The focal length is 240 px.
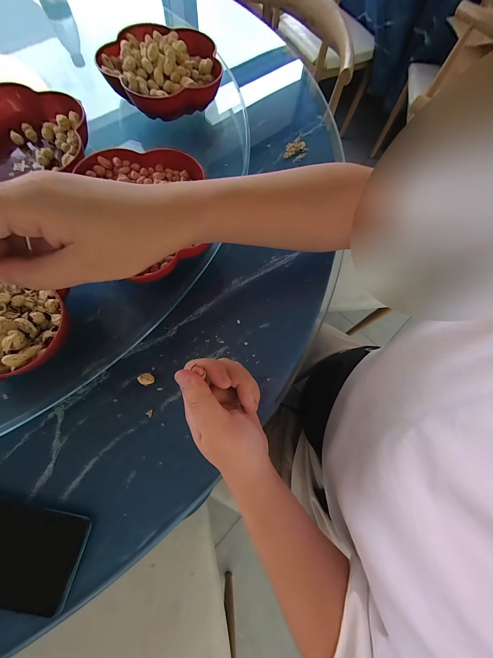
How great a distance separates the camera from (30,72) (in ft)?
2.270

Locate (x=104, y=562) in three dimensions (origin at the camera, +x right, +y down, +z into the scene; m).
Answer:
(-0.137, 0.223, 0.231)

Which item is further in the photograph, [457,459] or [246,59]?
[246,59]

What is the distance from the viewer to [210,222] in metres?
0.195

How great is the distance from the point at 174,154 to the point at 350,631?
524 mm

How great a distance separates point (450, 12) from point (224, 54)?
1.436 meters

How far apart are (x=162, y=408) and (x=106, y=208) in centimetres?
21.0

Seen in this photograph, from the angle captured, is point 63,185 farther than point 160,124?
No

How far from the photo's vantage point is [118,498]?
0.248 metres

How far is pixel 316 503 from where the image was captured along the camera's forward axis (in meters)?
0.359

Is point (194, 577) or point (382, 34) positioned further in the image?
point (382, 34)

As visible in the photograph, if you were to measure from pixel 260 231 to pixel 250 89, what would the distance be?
269.6cm

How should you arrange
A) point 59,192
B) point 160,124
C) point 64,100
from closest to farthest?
1. point 59,192
2. point 64,100
3. point 160,124

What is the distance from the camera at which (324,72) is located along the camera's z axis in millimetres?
1140

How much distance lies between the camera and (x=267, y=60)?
187.2cm

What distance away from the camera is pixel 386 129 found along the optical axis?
1.351m

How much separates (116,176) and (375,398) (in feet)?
1.386

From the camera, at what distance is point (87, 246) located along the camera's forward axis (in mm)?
152

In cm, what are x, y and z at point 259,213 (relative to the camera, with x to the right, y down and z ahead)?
(1.1, -10.2, 21.4)

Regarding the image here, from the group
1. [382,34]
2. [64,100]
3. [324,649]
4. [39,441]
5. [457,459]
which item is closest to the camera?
[457,459]

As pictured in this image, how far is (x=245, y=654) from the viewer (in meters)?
0.769

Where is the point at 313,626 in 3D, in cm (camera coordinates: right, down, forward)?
(6.1, 26.7, 21.7)

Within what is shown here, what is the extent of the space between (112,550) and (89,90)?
1147 millimetres
